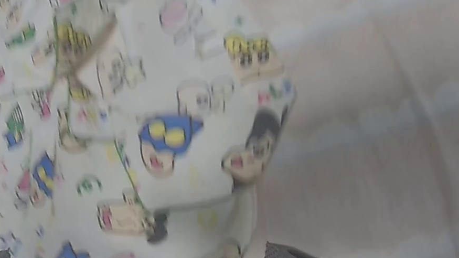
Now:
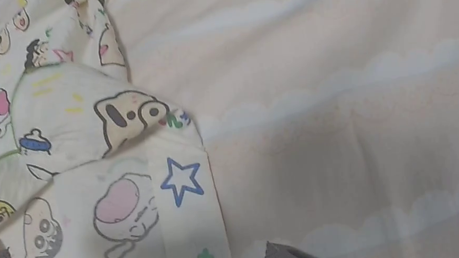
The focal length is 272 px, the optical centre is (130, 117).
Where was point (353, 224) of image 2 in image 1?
[336, 2]
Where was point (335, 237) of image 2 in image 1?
[326, 11]
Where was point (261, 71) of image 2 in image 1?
out of view
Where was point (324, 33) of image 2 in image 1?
out of view
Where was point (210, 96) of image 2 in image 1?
out of view
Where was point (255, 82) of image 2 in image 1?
out of view
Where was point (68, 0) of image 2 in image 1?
out of view
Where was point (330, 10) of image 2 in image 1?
out of view
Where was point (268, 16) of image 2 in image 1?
out of view
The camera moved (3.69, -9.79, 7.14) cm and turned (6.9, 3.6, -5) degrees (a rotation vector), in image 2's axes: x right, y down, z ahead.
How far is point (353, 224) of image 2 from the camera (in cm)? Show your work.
In image 1: (336, 2)
Lens distortion: too large to triangulate
Depth by eye ≈ 9.9 cm
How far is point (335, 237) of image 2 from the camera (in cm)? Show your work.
In image 1: (326, 11)
Lens distortion: too large to triangulate
Depth by eye ≈ 10.1 cm
